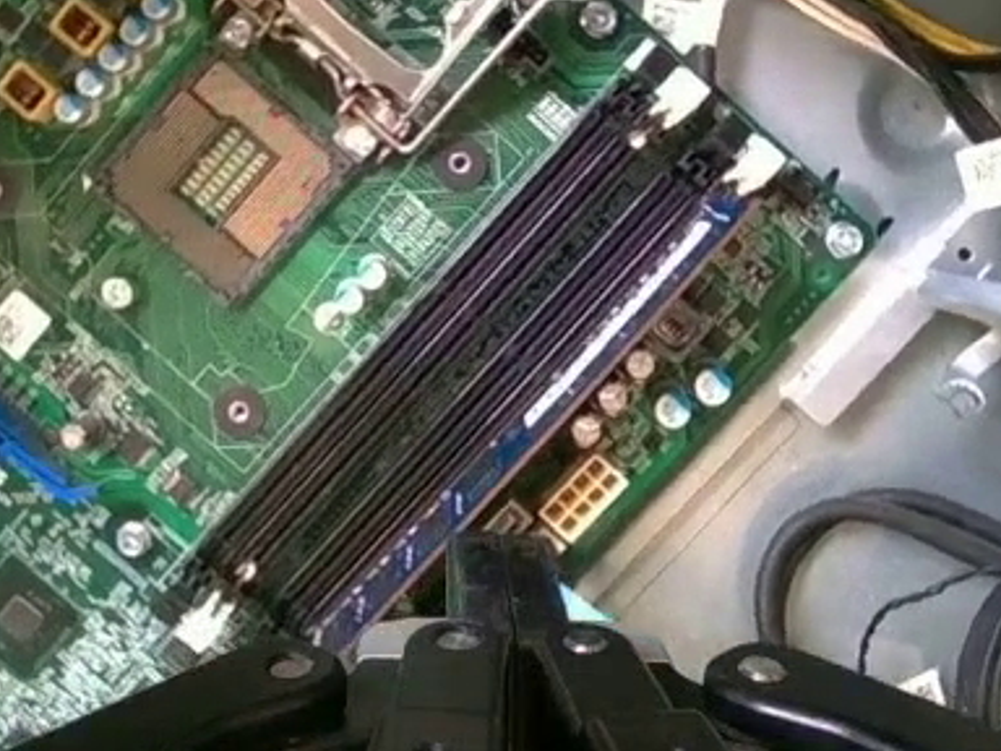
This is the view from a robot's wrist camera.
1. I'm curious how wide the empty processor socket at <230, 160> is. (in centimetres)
4
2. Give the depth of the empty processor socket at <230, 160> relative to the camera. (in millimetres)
230
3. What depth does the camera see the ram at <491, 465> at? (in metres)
0.21
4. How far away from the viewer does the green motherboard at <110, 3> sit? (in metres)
0.23
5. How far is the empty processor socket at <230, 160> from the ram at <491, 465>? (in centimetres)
9
